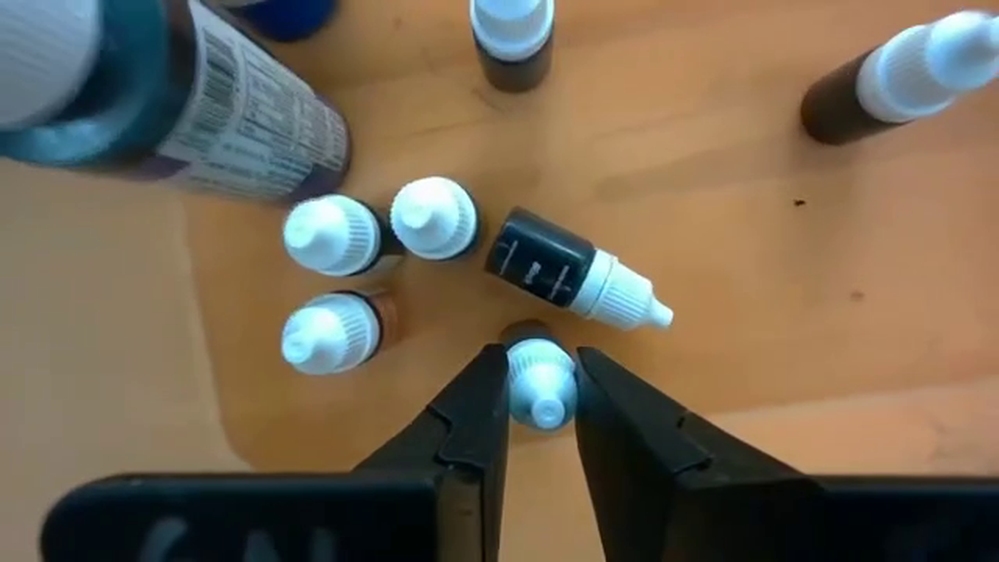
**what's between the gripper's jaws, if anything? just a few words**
a small white-capped dropper bottle

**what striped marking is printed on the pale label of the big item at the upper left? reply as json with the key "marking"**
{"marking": "barcode"}

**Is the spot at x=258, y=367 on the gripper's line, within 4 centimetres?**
No

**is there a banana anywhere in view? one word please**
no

